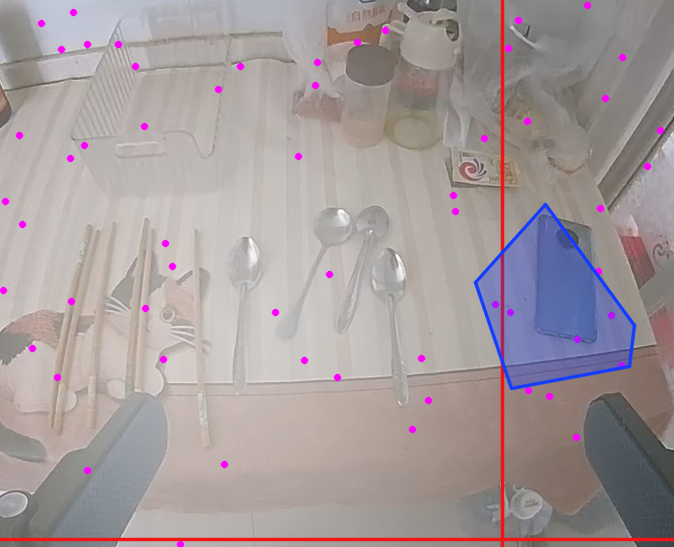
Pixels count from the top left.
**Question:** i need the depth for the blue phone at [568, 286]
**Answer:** 501mm.

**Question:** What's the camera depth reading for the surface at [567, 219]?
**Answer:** 555mm.

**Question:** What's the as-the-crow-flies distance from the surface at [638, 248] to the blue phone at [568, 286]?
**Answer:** 253mm.

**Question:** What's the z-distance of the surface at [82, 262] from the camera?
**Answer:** 490mm.

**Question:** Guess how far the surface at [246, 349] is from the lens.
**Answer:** 458mm.

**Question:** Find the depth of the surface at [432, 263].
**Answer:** 513mm.

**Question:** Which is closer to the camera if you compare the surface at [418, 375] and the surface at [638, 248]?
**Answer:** The surface at [418, 375].

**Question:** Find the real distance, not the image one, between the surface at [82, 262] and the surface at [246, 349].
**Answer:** 208mm.

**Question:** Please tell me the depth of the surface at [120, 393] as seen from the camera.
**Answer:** 428mm.

